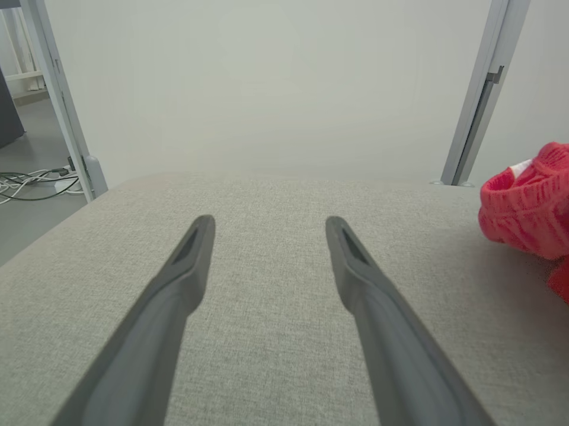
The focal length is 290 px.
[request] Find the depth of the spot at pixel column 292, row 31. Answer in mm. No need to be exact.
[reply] about 579 mm
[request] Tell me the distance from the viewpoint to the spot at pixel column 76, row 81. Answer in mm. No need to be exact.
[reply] about 705 mm
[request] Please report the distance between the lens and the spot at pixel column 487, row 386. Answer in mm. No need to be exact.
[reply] about 177 mm
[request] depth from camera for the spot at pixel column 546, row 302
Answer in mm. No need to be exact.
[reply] about 226 mm
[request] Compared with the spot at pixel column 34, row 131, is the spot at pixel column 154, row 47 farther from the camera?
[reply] no
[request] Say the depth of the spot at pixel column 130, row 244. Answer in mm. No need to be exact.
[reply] about 296 mm
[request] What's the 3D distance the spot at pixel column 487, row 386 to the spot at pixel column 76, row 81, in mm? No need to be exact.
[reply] about 950 mm
